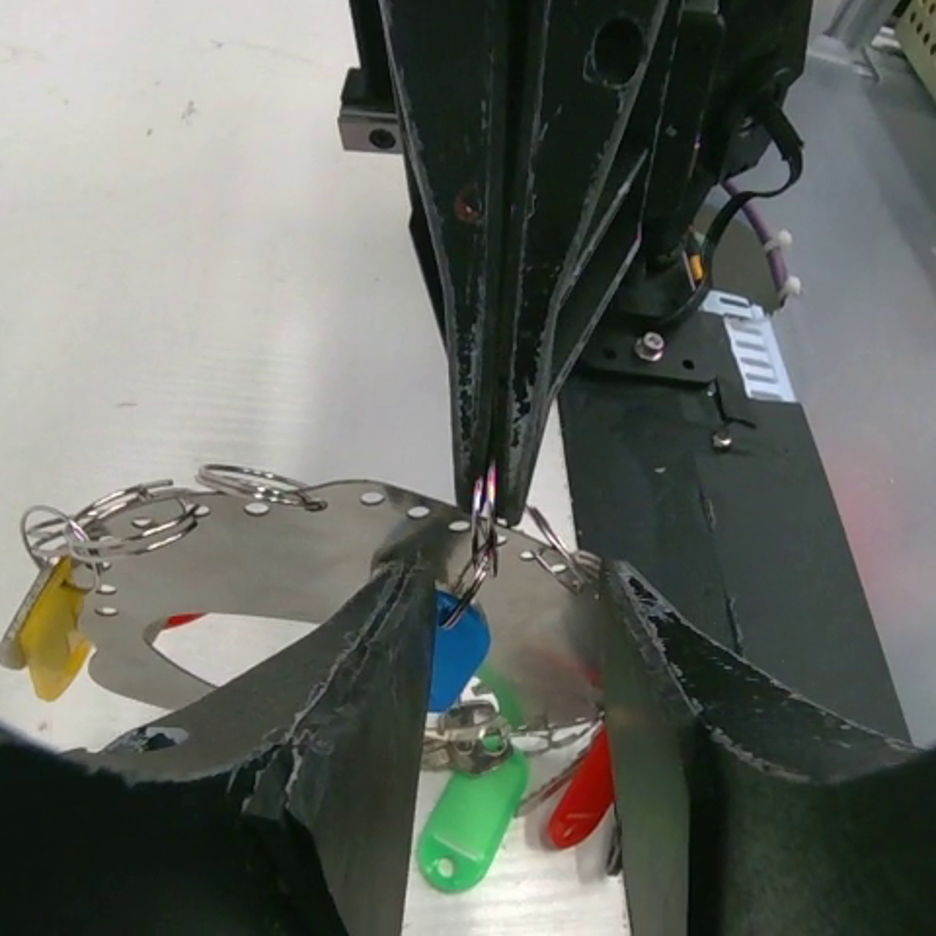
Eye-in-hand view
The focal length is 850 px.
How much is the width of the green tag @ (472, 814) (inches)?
About 0.9 inches

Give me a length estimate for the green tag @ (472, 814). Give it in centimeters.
About 3.7 centimeters

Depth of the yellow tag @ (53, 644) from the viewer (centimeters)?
About 15.6 centimeters

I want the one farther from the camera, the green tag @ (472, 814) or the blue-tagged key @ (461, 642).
The green tag

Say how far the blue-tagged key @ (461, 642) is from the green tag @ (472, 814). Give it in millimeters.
About 119 millimeters

